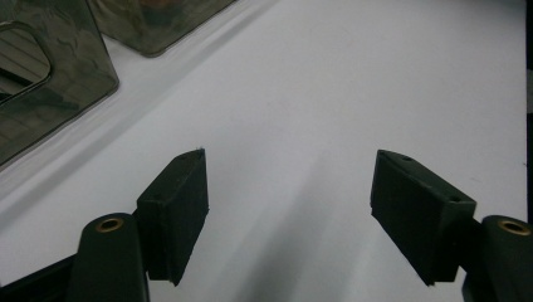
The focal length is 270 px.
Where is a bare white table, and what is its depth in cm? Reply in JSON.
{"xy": [327, 95], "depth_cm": 20.6}
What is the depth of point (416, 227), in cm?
7.6
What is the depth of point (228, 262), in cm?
13.2
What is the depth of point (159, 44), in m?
0.20
